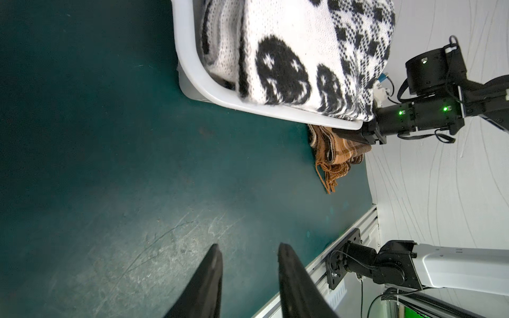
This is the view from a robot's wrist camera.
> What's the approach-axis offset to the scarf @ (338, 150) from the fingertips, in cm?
29.1cm
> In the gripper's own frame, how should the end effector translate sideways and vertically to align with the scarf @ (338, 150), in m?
Right 0.188m and down 0.079m
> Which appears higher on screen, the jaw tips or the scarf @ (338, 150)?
The scarf @ (338, 150)
